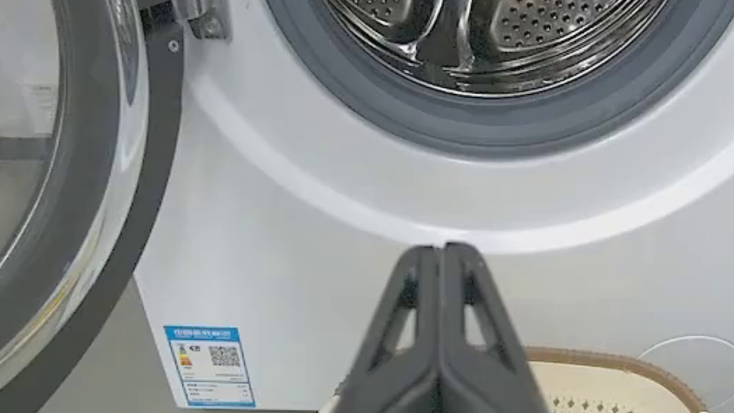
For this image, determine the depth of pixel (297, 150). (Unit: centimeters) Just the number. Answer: 54.7
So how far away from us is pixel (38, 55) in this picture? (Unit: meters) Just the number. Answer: 0.374
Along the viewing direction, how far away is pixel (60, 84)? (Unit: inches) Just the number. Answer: 15.2
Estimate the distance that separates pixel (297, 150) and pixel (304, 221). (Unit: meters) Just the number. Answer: 0.058
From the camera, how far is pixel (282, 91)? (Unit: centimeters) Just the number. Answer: 52.4
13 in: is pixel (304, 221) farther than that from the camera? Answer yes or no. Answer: Yes
